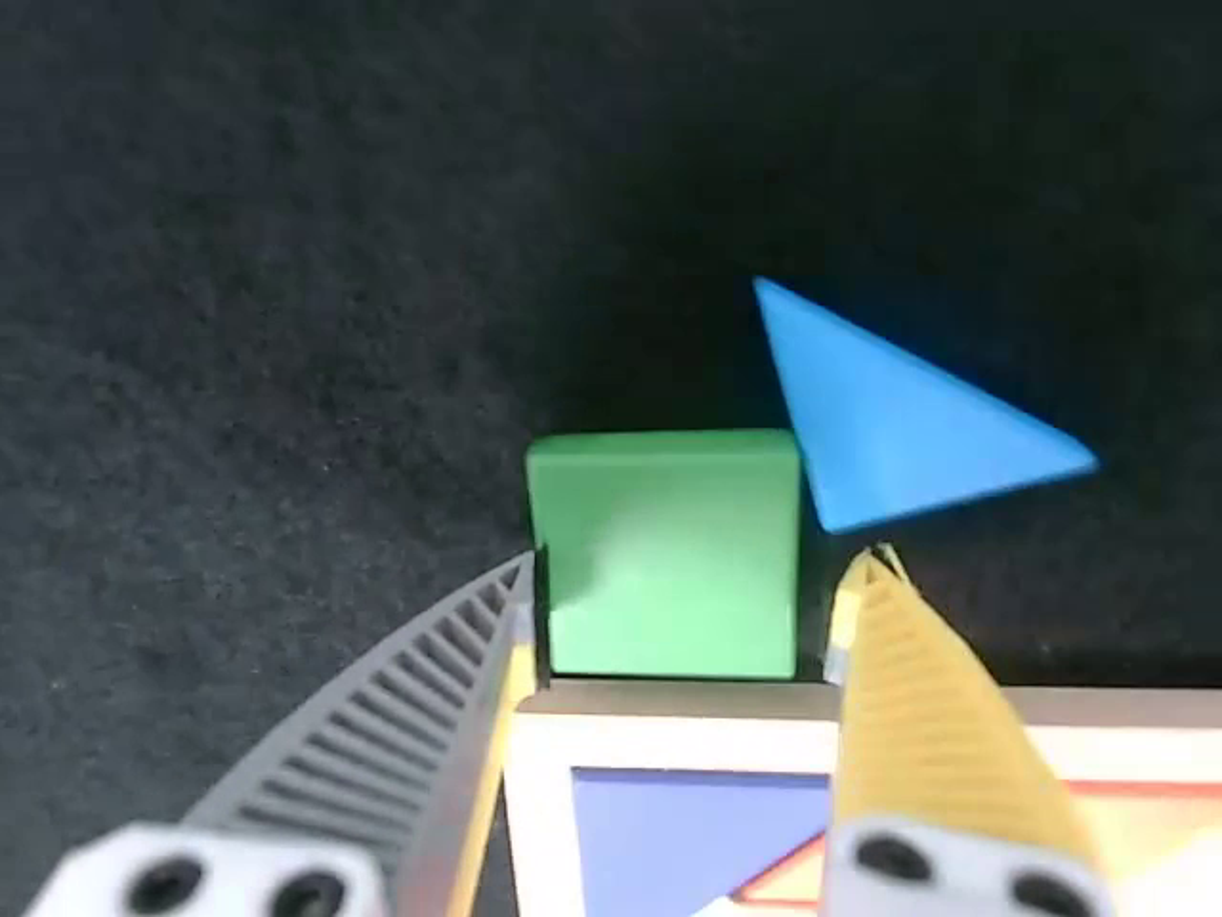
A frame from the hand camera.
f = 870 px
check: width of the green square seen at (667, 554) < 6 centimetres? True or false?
True.

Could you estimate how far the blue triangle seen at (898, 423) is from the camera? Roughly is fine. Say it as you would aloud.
Eleven centimetres.

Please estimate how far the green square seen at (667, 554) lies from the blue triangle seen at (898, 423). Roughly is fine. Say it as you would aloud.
Three centimetres.

